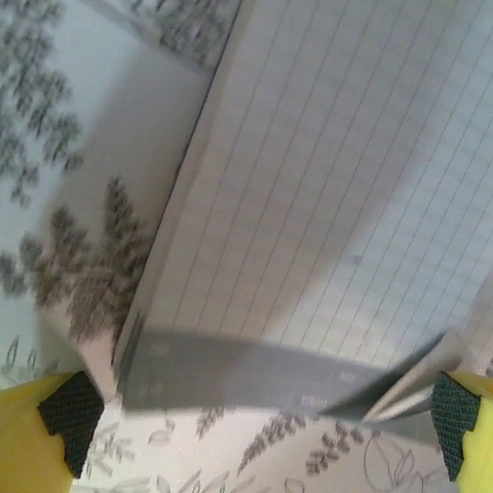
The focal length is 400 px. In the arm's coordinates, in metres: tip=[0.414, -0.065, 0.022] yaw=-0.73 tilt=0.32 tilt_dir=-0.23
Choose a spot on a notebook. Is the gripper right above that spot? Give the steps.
Notebook: pixel (331, 206)
Spot straight below the gripper: (250, 373)
Error right in the picture: about 0.021 m
Error up in the picture: about 0.041 m
Picture right, in the arm's axes = (cos(yaw), sin(yaw)) = (cos(-0.73), sin(-0.73)) = (0.745, -0.667)
Picture up, in the arm's axes = (-sin(yaw), cos(yaw)) = (0.667, 0.745)
Move = error right * picture right + error up * picture up = 0.021 * (0.745, -0.667) + 0.041 * (0.667, 0.745) = (0.043, 0.017) m
Target = tip + move = (0.414, -0.065) + (0.043, 0.017) = (0.457, -0.048) m
Length of the move = sqrt(0.043^2 + 0.017^2) = 0.046 m
Lined up (within 0.02 m)? 0.046 >= 0.02, so no
